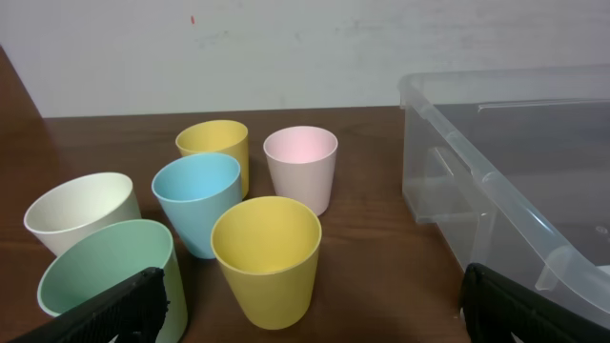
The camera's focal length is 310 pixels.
Query: right or left: the green cup at pixel (130, 247) position relative to gripper in the photo?
Result: left
Query: In the picture, does the container at pixel (511, 139) sit to the left or to the right of the jaws of the gripper?
Result: right
Query: Compared with the yellow cup at pixel (268, 230), which side is the green cup at pixel (130, 247) on in the image, left or right?
Result: left
Query: So to get the container at pixel (511, 139) to the green cup at pixel (130, 247), are we moving it closer to the camera or farther from the camera?
Result: closer
Query: As seen in the frame, should the yellow cup at pixel (268, 230) be carried up or down to reach the container at pixel (511, 139)?
Result: up
Query: In the image, is the container at pixel (511, 139) down or up with respect to the green cup at pixel (130, 247)?
Result: up
Query: The yellow cup at pixel (268, 230) is the goal; which way does the container at pixel (511, 139) move relative to the camera: farther or closer?
Result: closer
